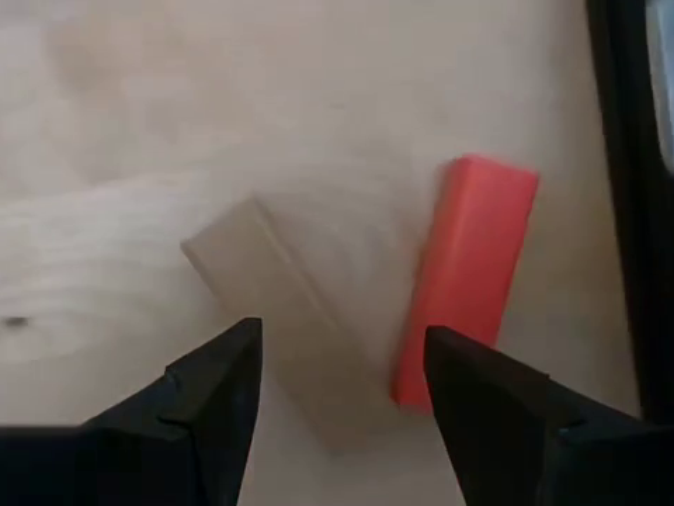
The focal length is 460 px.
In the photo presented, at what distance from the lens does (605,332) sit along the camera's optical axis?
0.509 feet

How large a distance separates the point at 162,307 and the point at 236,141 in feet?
0.18

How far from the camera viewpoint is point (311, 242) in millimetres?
139

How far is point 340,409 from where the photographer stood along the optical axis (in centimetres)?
14.2

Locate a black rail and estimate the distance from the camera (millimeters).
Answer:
(636, 211), 146 millimeters

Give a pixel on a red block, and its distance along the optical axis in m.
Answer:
(466, 281), 0.135 m

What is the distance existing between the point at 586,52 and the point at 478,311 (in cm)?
8.9

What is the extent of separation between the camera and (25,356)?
0.13 metres

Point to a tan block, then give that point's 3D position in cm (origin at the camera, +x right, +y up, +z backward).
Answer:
[287,338], at (-1.5, -2.6, -13.9)

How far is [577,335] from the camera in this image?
154 mm

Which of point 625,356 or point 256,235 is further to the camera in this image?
point 625,356

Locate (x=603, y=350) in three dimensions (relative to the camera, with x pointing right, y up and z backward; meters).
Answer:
(0.087, -0.032, -0.155)

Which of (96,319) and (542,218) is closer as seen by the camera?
(96,319)

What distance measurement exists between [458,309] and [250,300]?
0.201 feet

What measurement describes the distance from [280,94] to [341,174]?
3.0 cm

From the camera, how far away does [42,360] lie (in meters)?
0.13

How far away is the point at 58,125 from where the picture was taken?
12.6 cm

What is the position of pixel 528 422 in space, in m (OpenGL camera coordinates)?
(0.028, -0.025, -0.069)

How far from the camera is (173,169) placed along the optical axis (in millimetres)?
132
